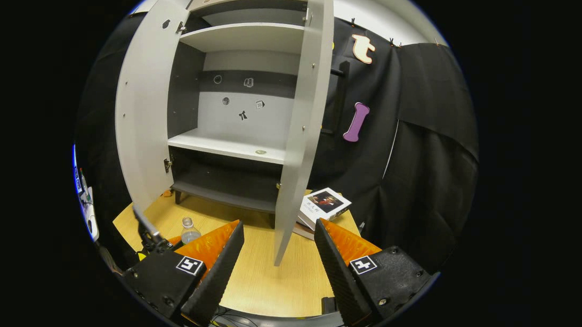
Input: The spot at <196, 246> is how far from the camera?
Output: approx. 9 centimetres
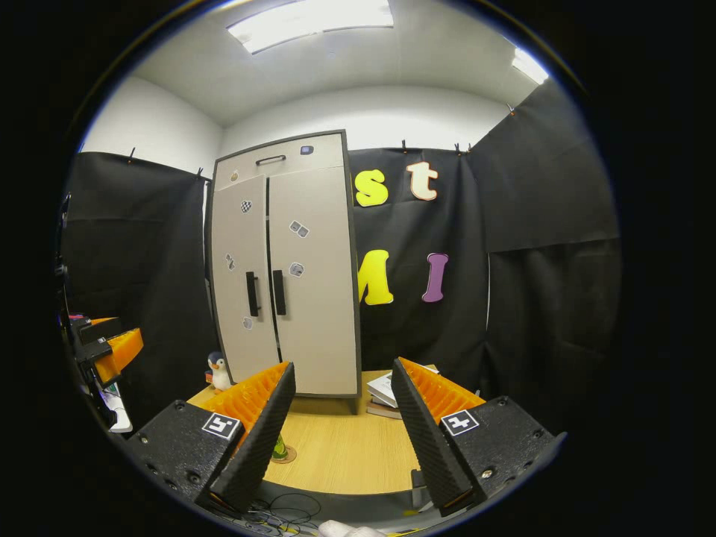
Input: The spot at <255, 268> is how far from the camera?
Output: approx. 63 centimetres
